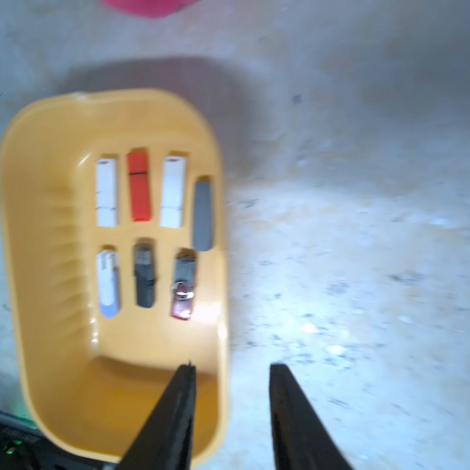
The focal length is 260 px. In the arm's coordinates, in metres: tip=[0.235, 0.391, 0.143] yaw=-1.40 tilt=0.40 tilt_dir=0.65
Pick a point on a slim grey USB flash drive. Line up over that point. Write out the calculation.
Slim grey USB flash drive: pixel (202, 214)
Going straight down, the gripper lands at: (252, 277)
Gap right in the picture ≈ -0.041 m
Gap up in the picture ≈ 0.050 m
Picture right, in the arm's axes = (cos(yaw), sin(yaw)) = (cos(-1.40), sin(-1.40)) = (0.170, -0.985)
Picture up, in the arm's axes = (-sin(yaw), cos(yaw)) = (0.985, 0.170)
Move = gap right × picture right + gap up × picture up = -0.041 × (0.170, -0.985) + 0.050 × (0.985, 0.170) = (0.042, 0.049) m
Goal = tip + move = (0.235, 0.391) + (0.042, 0.049) = (0.277, 0.440) m
Length of the move = √(0.042² + 0.049²) = 0.065 m
Lined up before moving (within 0.02 m)? 0.065 ≥ 0.02, so no
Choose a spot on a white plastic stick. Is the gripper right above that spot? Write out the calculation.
White plastic stick: pixel (173, 190)
Going straight down, the gripper lands at: (252, 277)
Gap right in the picture ≈ -0.067 m
Gap up in the picture ≈ 0.067 m
Picture right, in the arm's axes = (cos(yaw), sin(yaw)) = (cos(-1.40), sin(-1.40)) = (0.170, -0.985)
Picture up, in the arm's axes = (-sin(yaw), cos(yaw)) = (0.985, 0.170)
Move = gap right × picture right + gap up × picture up = -0.067 × (0.170, -0.985) + 0.067 × (0.985, 0.170) = (0.055, 0.077) m
Goal = tip + move = (0.235, 0.391) + (0.055, 0.077) = (0.290, 0.468) m
Length of the move = √(0.055² + 0.077²) = 0.095 m
Lined up (within 0.02 m)? 0.095 ≥ 0.02, so no
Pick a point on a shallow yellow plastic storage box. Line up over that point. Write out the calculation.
Shallow yellow plastic storage box: pixel (12, 212)
Going straight down, the gripper lands at: (252, 277)
Gap right in the picture ≈ -0.157 m
Gap up in the picture ≈ 0.053 m
Picture right, in the arm's axes = (cos(yaw), sin(yaw)) = (cos(-1.40), sin(-1.40)) = (0.170, -0.985)
Picture up, in the arm's axes = (-sin(yaw), cos(yaw)) = (0.985, 0.170)
Move = gap right × picture right + gap up × picture up = -0.157 × (0.170, -0.985) + 0.053 × (0.985, 0.170) = (0.026, 0.164) m
Goal = tip + move = (0.235, 0.391) + (0.026, 0.164) = (0.261, 0.555) m
Length of the move = √(0.026² + 0.164²) = 0.166 m
Lined up before moving (within 0.02 m)? 0.166 ≥ 0.02, so no
